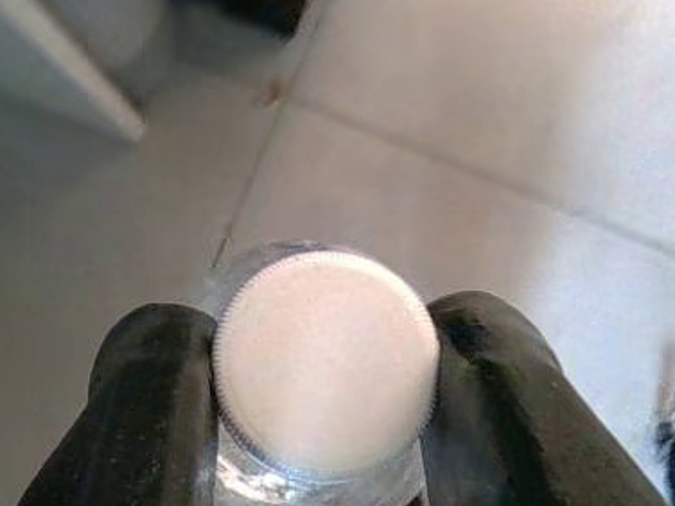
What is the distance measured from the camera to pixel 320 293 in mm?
88

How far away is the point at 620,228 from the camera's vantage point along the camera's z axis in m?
0.649

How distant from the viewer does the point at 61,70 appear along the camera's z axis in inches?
18.50

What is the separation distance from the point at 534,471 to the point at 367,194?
586mm

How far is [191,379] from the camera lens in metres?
0.078

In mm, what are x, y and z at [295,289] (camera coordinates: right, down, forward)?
(-5, 5, 88)

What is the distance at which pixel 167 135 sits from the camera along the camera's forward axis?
2.136ft

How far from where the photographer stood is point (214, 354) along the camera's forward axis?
0.085m

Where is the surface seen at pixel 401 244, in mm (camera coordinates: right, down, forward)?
(53, -6, 640)

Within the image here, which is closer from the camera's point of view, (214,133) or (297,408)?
(297,408)

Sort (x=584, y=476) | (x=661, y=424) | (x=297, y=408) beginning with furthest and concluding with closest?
1. (x=661, y=424)
2. (x=297, y=408)
3. (x=584, y=476)

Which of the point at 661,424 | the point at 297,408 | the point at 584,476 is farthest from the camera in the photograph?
the point at 661,424

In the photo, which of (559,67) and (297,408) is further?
(559,67)

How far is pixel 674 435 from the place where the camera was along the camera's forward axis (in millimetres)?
622

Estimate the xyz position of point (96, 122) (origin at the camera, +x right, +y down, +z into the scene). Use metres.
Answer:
(-0.210, -0.113, 0.624)

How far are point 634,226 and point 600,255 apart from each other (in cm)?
3.9

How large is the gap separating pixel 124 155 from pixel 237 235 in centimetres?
12.7

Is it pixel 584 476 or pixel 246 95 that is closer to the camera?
pixel 584 476

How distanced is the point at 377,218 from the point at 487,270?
10.3 cm

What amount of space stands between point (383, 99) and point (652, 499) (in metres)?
0.612

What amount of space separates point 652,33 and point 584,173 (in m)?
0.138

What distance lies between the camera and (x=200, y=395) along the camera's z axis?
0.254ft

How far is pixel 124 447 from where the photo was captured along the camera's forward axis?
6.2cm
